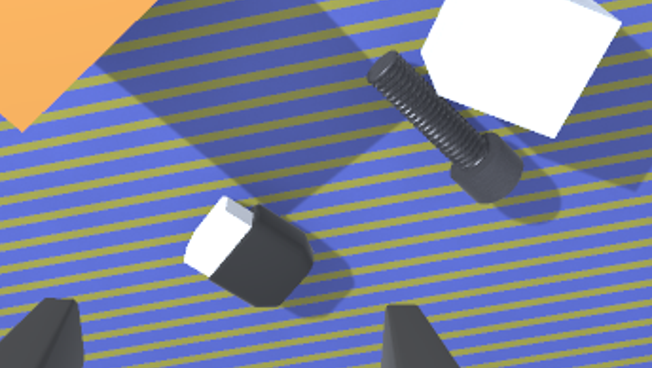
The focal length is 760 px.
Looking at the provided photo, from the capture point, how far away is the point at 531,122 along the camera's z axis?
19.2 cm

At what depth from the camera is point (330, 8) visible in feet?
0.690

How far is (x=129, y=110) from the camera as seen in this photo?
22.4 cm

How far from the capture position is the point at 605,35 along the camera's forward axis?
0.181 meters

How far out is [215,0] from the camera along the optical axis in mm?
209

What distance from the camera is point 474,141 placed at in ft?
0.712

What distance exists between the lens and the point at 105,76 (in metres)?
0.219

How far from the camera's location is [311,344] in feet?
0.878
